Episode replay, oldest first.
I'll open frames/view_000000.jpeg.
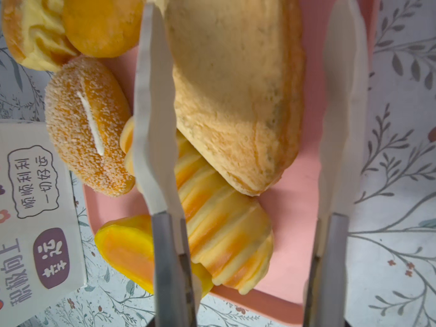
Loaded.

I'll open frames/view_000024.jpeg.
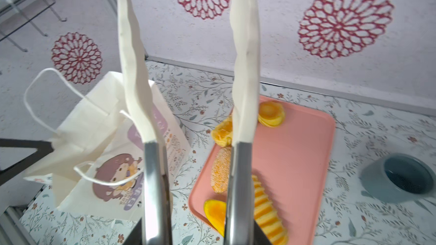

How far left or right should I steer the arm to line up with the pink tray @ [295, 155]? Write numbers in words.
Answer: two hundred fifty-five millimetres right
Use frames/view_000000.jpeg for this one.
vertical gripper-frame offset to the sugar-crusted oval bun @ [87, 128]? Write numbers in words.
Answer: fifty millimetres up
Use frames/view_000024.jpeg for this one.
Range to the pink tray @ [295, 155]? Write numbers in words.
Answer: four hundred twenty-three millimetres
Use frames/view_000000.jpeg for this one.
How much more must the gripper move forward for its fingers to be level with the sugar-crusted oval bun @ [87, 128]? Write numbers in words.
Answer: one hundred three millimetres
